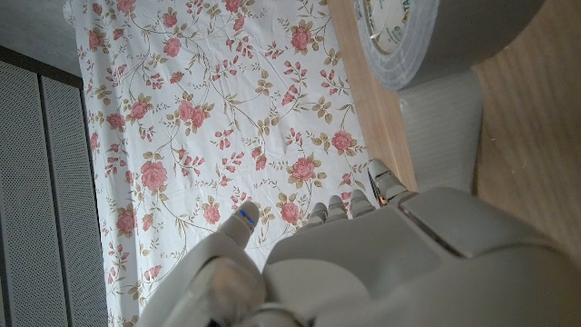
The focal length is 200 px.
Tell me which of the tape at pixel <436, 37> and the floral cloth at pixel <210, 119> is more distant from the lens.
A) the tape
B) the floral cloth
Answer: B)
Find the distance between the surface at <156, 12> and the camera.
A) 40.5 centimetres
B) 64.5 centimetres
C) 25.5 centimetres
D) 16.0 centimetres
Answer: B)
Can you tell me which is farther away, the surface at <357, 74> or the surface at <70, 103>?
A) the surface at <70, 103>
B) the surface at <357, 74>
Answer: A)
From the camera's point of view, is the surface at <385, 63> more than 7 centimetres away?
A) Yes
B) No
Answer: A)
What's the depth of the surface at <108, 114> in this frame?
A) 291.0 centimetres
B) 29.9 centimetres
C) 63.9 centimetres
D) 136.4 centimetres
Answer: C)
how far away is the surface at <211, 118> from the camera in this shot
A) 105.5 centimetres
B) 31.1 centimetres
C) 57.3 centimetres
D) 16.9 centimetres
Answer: C)
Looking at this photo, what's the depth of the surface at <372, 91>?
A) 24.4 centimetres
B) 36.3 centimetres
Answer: B)
